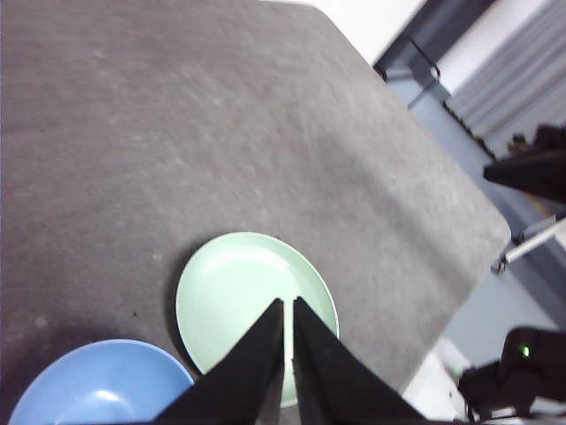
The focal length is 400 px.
What's the straight distance from the point at column 126, row 173 over to the point at column 33, row 204?
1: 4.1 inches
2: 2.9 inches
1: 4.1 inches
i need the depth for the point at column 370, row 322
1: 21.6 inches
2: 10.3 inches
1: 21.6 inches
I want to know how far the point at column 21, row 377 is from the camera.
1: 13.0 inches
2: 7.8 inches
1: 13.0 inches
What's the depth of the point at column 126, row 173 in this frame?
1: 19.0 inches
2: 31.9 inches
1: 19.0 inches
State how much farther from the camera the point at column 73, row 29 is than the point at column 191, row 238.
1: 3.7 inches
2: 5.2 inches
1: 3.7 inches
